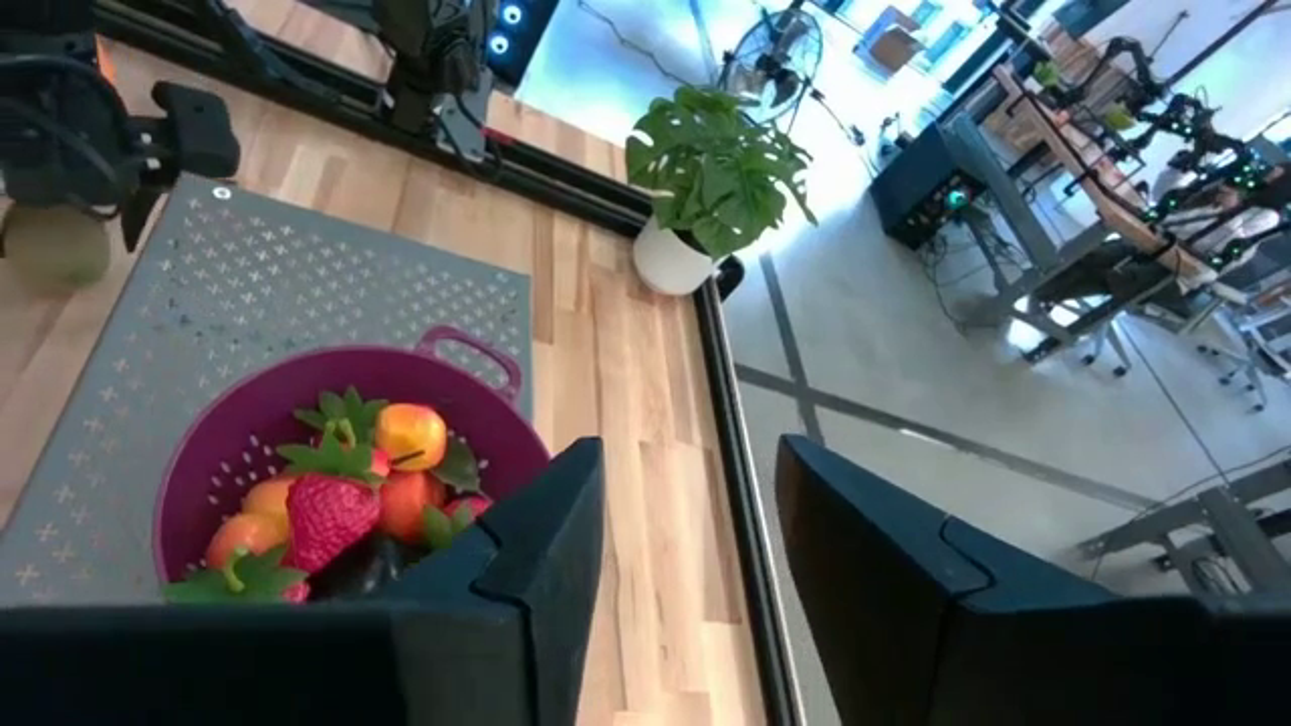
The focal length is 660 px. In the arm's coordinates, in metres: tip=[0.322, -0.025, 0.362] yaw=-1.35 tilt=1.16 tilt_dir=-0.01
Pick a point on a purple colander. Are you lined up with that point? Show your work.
Purple colander: pixel (226, 460)
Spot straight below the gripper: below the image
Gap right in the image ≈ -0.096 m
Gap up in the image ≈ 0.078 m
Image right, in the arm's axes = (cos(yaw), sin(yaw)) = (cos(-1.35), sin(-1.35)) = (0.219, -0.976)
Image up, in the arm's axes = (-sin(yaw), cos(yaw)) = (0.976, 0.219)
Move = gap right × image right + gap up × image up = -0.096 × (0.219, -0.976) + 0.078 × (0.976, 0.219) = (0.055, 0.111) m
New position = tip + move = (0.322, -0.025) + (0.055, 0.111) = (0.377, 0.086) m
Length of the move = √(0.055² + 0.111²) = 0.124 m
Lined up (within 0.02 m)? 0.124 ≥ 0.02, so no
